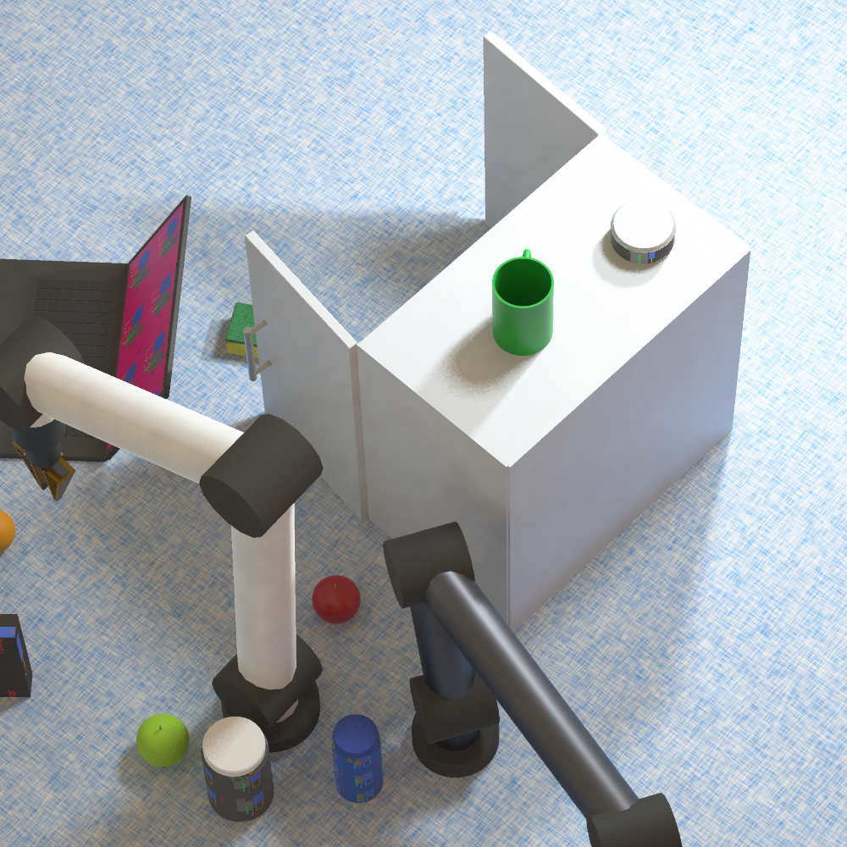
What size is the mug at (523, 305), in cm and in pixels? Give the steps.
True size ≈ 13.5 cm
Edge pixels: (523, 253), (523, 355)
Size in the image = 355 − 253 = 102 px
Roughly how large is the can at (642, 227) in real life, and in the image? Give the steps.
True size ≈ 8.9 cm
Edge pixels: (642, 198), (642, 263)
Size in the image = 263 − 198 = 65 px
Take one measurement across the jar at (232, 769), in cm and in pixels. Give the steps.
True size ≈ 8.7 cm
Edge pixels: (204, 774), (270, 763)
Size in the image = √((270 − 204)² + (774 − 763)²) = 67 px
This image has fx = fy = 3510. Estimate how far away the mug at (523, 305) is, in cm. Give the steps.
Depth = focal length × true size ÷ size in the image = 3510 × 13.5 ÷ 102 = 464.6 cm
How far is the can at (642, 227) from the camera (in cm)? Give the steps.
Depth = focal length × true size ÷ size in the image = 3510 × 8.9 ÷ 65 = 480.6 cm
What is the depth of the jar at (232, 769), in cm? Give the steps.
Depth = focal length × true size ÷ size in the image = 3510 × 8.7 ÷ 67 = 455.8 cm
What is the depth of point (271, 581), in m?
4.332
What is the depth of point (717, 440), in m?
4.940
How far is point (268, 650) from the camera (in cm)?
449.9
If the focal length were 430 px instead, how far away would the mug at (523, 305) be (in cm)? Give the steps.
Depth = focal length × true size ÷ size in the image = 430 × 13.5 ÷ 102 = 56.9 cm
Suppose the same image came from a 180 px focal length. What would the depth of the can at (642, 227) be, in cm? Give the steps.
Depth = focal length × true size ÷ size in the image = 180 × 8.9 ÷ 65 = 24.6 cm
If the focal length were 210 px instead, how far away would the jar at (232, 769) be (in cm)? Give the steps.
Depth = focal length × true size ÷ size in the image = 210 × 8.7 ÷ 67 = 27.3 cm
